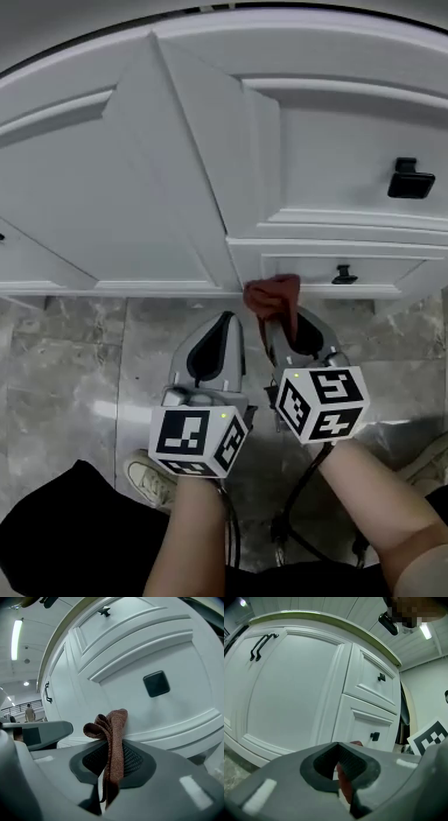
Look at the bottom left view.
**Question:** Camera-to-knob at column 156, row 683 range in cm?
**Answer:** 7.1 cm.

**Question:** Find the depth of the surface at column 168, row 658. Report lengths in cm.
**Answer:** 6.4 cm.

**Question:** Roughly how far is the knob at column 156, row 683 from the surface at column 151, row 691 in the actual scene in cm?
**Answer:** 1.3 cm.

